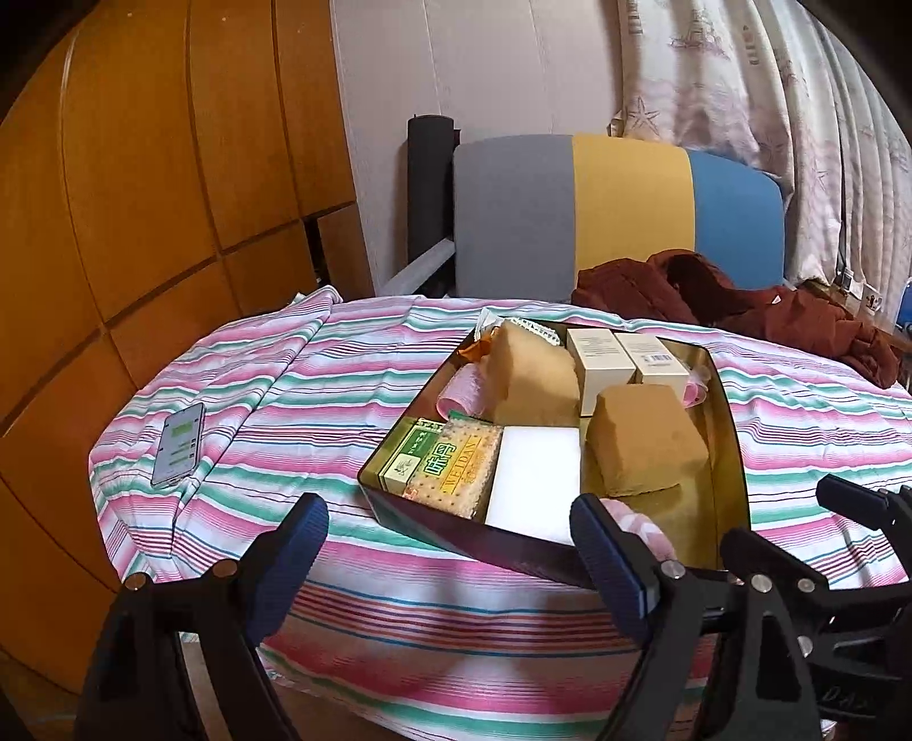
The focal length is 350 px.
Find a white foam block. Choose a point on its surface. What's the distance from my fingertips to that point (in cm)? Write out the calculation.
Where the fingertips would meet: pixel (447, 489), depth ≈ 13.1 cm
White foam block: pixel (536, 477), depth ≈ 22.5 cm
Forward = object depth - fingertip depth = 22.5 - 13.1 = 9.4 cm
Right of the fingertips ≈ 5.9 cm
Down from the fingertips ≈ 1.8 cm
Distance = √(forward² + right² + down²) = √(9.4² + 5.9² + 1.8²) = 11.2 cm
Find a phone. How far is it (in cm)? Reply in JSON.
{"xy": [182, 433], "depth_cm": 36.1}
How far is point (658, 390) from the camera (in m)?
0.244
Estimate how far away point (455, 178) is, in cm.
94.8
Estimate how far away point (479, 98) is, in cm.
91.5
